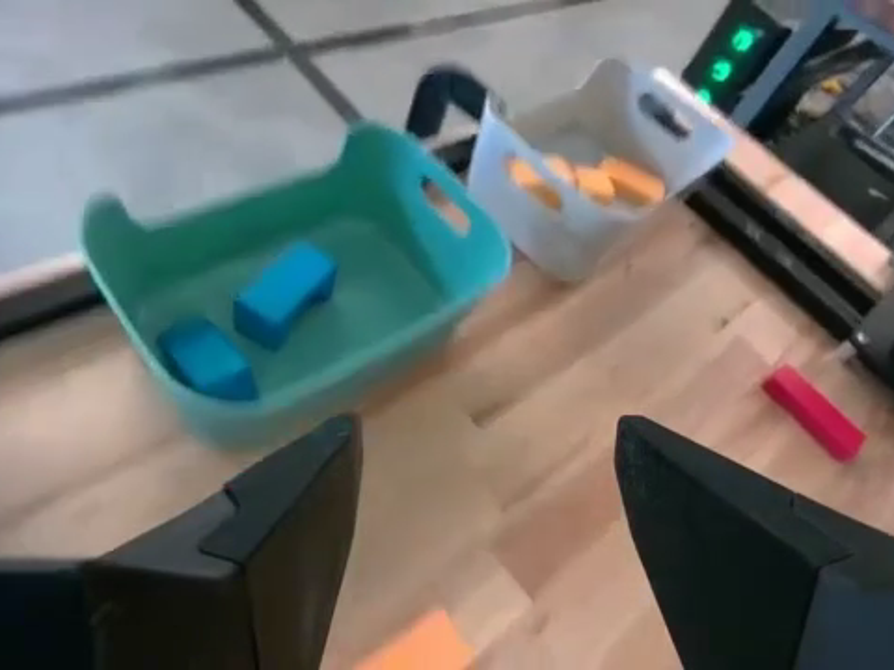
- If I flick the blue bar block located at (295, 285) sideways toward whichever left-or-right border of the image is closest, does it go left or right?
- Left
- Someone faces the lens and wants the blue bar block located at (295, 285). Starting from the red block located at (790, 391), which way should they reach, their left or right?
- Right
